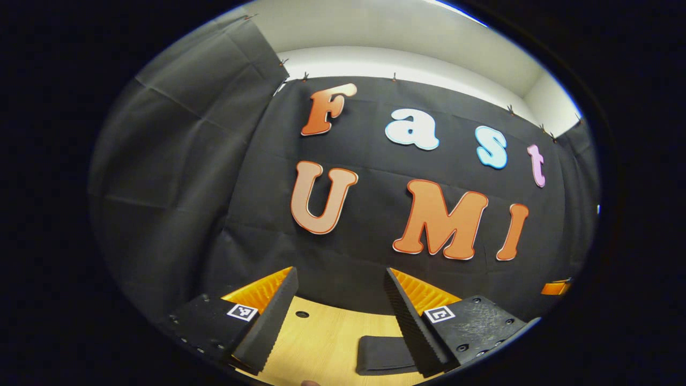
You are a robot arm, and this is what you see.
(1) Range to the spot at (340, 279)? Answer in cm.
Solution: 55.4
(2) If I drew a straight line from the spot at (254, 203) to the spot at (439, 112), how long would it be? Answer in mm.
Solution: 889
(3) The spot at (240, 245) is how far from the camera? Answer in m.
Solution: 0.643
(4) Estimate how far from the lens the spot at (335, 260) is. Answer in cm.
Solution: 56.9
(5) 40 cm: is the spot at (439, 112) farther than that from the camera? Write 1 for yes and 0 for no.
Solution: 1
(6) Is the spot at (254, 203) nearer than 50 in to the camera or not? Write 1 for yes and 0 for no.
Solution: 1
